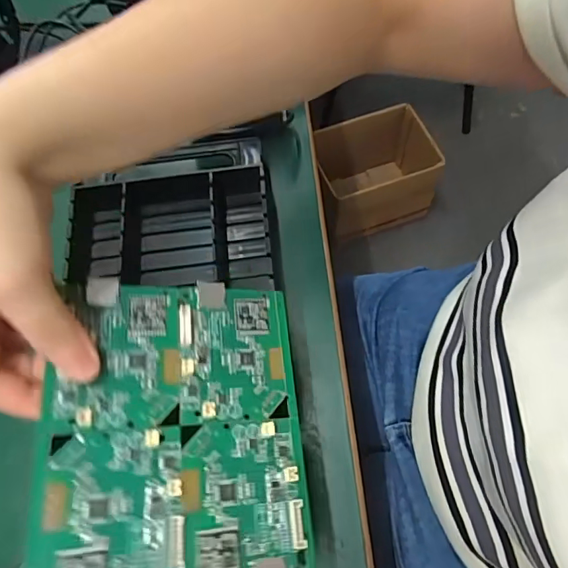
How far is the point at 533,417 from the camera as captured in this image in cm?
26.2

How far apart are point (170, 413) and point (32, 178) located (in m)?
0.119

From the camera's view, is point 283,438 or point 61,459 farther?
point 283,438

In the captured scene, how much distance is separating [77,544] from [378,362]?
31.3 centimetres

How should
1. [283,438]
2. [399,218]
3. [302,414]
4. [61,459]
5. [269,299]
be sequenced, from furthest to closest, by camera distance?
[399,218] → [302,414] → [269,299] → [283,438] → [61,459]

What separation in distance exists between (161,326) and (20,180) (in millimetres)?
89

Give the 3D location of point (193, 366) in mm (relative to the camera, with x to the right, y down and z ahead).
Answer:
(-43, 41, 237)

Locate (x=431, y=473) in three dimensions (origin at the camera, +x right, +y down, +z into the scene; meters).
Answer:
(0.119, 0.152, 0.374)

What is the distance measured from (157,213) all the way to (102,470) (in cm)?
21.0

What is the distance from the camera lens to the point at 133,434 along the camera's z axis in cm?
22.0

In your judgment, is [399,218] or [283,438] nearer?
[283,438]

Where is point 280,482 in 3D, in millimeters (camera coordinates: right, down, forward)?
(-1, 95, 228)

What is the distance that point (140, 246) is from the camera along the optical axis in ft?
1.183

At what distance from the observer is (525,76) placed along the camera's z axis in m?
0.257

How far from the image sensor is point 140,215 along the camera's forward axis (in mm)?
369

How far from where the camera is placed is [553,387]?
254mm

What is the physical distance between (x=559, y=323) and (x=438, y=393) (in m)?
0.152

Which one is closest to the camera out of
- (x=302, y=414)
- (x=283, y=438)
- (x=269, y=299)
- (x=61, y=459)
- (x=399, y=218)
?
(x=61, y=459)

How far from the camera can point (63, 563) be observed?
191 mm

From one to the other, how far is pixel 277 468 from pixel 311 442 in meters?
0.068

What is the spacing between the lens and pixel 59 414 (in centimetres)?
21.6

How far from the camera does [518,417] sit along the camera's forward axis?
0.271m

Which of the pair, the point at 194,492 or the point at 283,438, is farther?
the point at 283,438
